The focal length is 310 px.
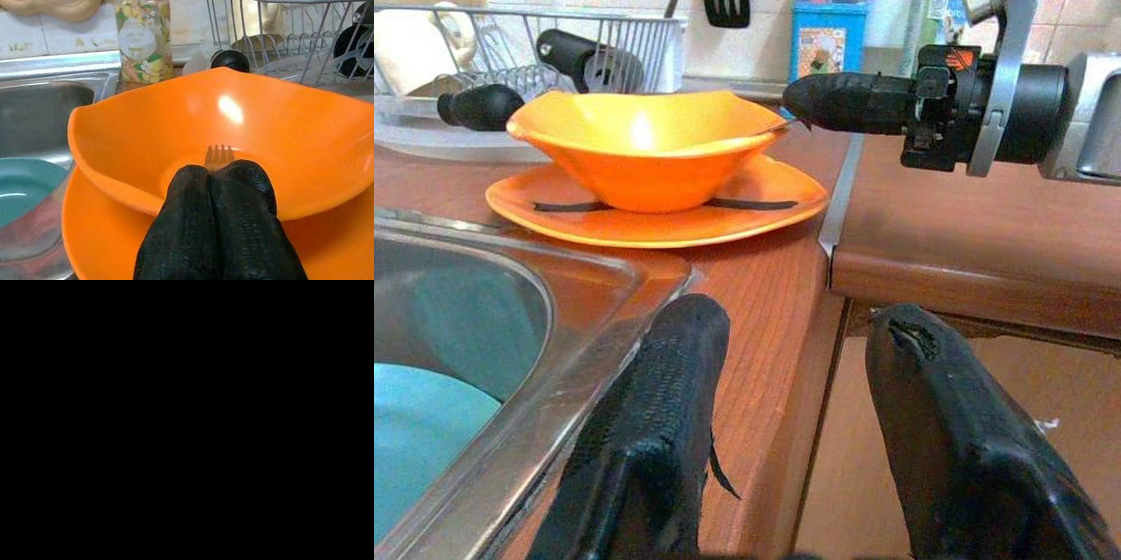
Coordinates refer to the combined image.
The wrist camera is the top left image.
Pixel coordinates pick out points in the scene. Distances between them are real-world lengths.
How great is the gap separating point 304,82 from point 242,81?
138 mm

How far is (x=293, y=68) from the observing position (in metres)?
0.449

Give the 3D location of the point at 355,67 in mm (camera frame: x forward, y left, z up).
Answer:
(391, -209, 91)

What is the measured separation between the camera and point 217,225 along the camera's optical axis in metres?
0.069

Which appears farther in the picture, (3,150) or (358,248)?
(3,150)

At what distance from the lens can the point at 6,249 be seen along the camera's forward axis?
0.194m

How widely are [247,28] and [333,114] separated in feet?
0.915

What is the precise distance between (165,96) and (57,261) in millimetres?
155

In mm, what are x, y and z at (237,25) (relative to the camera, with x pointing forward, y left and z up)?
(482, -77, 175)

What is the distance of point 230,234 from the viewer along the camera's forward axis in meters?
0.064

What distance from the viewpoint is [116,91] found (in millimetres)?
458

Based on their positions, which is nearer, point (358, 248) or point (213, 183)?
point (213, 183)

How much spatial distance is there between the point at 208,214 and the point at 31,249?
16.8 cm

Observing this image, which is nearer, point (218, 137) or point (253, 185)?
point (253, 185)

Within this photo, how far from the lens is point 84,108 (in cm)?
22.6

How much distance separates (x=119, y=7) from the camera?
1.490ft

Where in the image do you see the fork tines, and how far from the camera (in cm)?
(221,153), 26.4 cm

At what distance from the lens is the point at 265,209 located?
0.072 metres
